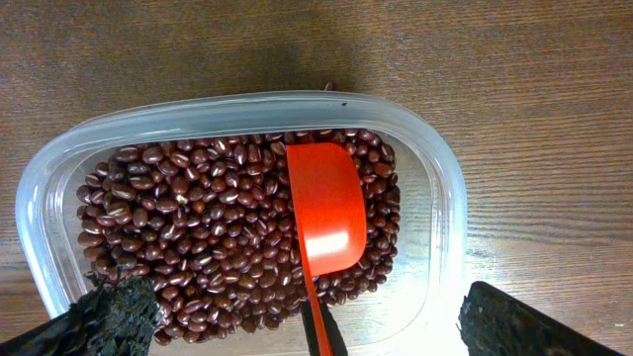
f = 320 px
(1) How much farther away does the spot at <218, 323> sit than the spot at <106, 220>?
Options: 8 cm | 4 cm | 17 cm | 2 cm
Solution: 2 cm
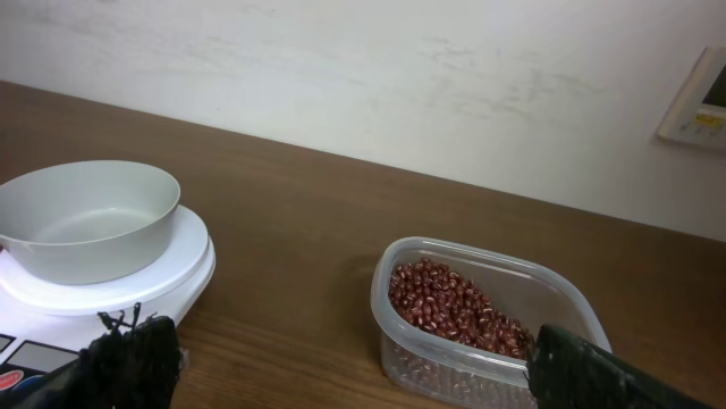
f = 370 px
(2) How much farther away does the spot at <280, 71> sit than the spot at <187, 205>?
Options: 17 cm | 10 cm
Solution: 17 cm
